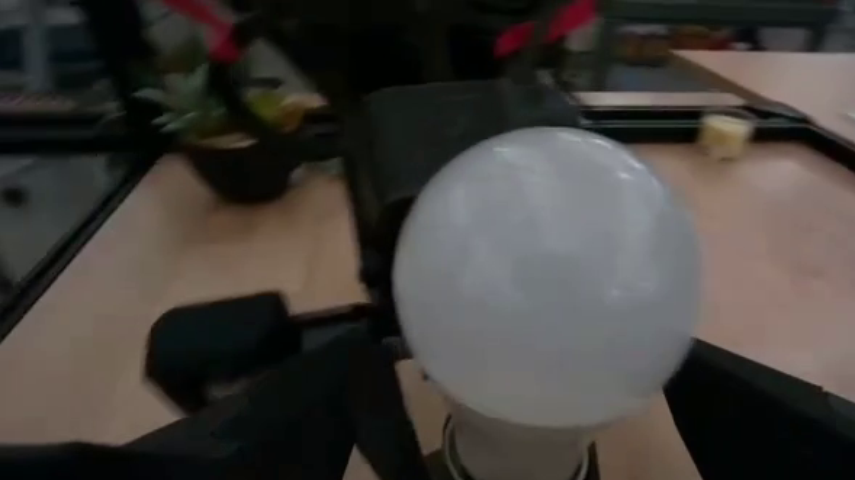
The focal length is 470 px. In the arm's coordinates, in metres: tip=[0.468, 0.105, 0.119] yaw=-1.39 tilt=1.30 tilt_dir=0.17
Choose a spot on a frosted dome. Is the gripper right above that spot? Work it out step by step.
Frosted dome: at (545, 273)
Where the gripper would land: below the picture
Offset right in the picture ≈ 0.001 m
Offset up in the picture ≈ -0.019 m (measured parallel to the ground, though from here the point appears above the landing spot)
Picture right, in the arm's axes = (cos(yaw), sin(yaw)) = (cos(-1.39), sin(-1.39)) = (0.180, -0.984)
Picture up, in the arm's axes = (-sin(yaw), cos(yaw)) = (0.984, 0.180)
Move = offset right * picture right + offset up * picture up = 0.001 * (0.180, -0.984) + (-0.019) * (0.984, 0.180) = (-0.019, -0.004) m
New position = tip + move = (0.468, 0.105) + (-0.019, -0.004) = (0.449, 0.101) m
Length of the move = sqrt((-0.019)^2 + (-0.004)^2) = 0.019 m
Lined up (within 0.02 m)? 0.019 < 0.02, so yes
